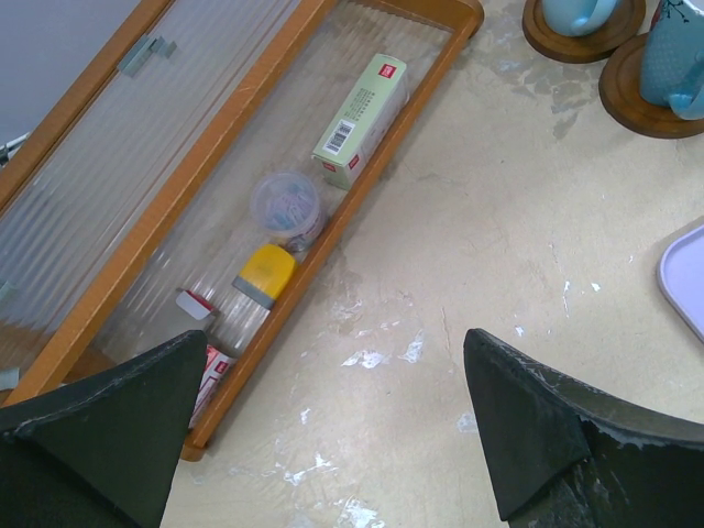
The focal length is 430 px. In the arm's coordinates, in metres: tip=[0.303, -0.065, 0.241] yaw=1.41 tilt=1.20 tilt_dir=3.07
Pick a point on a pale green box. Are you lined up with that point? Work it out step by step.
Pale green box: at (350, 140)
Where the gripper would land if lowered vertically: (405, 391)
Gap right in the image ≈ -0.031 m
Gap up in the image ≈ 0.204 m
Image right, in the arm's axes = (cos(yaw), sin(yaw)) = (cos(1.41), sin(1.41)) = (0.160, 0.987)
Image up, in the arm's axes = (-sin(yaw), cos(yaw)) = (-0.987, 0.160)
Move = gap right * image right + gap up * image up = -0.031 * (0.160, 0.987) + 0.204 * (-0.987, 0.160) = (-0.206, 0.002) m
Target = tip + move = (0.303, -0.065) + (-0.206, 0.002) = (0.097, -0.063) m
Length of the move = sqrt((-0.206)^2 + 0.002^2) = 0.206 m
Lined up (within 0.02 m)? 0.206 >= 0.02, so no
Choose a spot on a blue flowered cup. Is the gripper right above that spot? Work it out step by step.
Blue flowered cup: at (673, 59)
Where the gripper would land if lowered vertically: (405, 391)
Gap right in the image ≈ 0.221 m
Gap up in the image ≈ 0.229 m
Image right, in the arm's axes = (cos(yaw), sin(yaw)) = (cos(1.41), sin(1.41)) = (0.160, 0.987)
Image up, in the arm's axes = (-sin(yaw), cos(yaw)) = (-0.987, 0.160)
Move = gap right * image right + gap up * image up = 0.221 * (0.160, 0.987) + 0.229 * (-0.987, 0.160) = (-0.191, 0.255) m
Target = tip + move = (0.303, -0.065) + (-0.191, 0.255) = (0.112, 0.190) m
Length of the move = sqrt((-0.191)^2 + 0.255^2) = 0.319 m
Lined up (within 0.02 m)? 0.319 >= 0.02, so no
